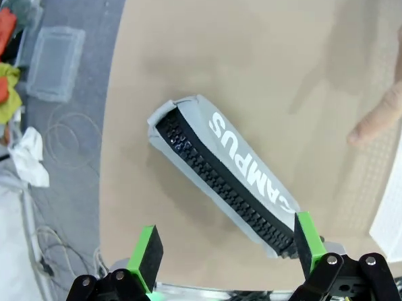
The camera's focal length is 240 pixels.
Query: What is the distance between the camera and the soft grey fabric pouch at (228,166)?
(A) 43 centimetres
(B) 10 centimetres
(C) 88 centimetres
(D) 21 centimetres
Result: (D) 21 centimetres
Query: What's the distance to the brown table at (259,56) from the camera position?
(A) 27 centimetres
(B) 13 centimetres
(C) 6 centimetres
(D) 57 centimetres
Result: (A) 27 centimetres
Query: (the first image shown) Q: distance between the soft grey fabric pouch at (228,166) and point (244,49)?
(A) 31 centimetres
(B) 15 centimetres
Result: (B) 15 centimetres
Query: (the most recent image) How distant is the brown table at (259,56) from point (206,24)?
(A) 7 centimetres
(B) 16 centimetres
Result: (A) 7 centimetres
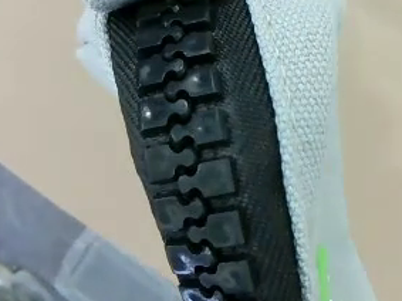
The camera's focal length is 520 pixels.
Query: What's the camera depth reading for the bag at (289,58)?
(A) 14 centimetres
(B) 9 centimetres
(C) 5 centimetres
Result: (B) 9 centimetres
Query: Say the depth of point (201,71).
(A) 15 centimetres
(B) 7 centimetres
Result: (B) 7 centimetres
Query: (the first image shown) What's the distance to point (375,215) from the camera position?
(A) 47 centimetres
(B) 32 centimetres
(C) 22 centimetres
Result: (B) 32 centimetres
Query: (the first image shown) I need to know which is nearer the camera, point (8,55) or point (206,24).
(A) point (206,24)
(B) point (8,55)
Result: (A) point (206,24)
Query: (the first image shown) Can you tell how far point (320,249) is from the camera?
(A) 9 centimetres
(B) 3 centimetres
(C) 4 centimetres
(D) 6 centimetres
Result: (A) 9 centimetres
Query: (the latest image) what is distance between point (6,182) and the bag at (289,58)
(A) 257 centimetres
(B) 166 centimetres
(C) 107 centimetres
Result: (B) 166 centimetres
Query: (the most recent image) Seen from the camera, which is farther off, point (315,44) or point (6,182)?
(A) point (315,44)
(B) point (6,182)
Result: (B) point (6,182)
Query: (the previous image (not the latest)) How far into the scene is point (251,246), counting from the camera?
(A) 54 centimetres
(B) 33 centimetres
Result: (B) 33 centimetres
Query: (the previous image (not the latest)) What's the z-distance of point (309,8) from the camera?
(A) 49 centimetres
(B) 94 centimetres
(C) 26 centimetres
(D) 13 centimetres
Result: (C) 26 centimetres
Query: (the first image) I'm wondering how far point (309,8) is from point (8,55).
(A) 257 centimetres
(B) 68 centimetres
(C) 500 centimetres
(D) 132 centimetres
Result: (D) 132 centimetres
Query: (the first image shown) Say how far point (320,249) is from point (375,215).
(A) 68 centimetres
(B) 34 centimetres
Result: (B) 34 centimetres
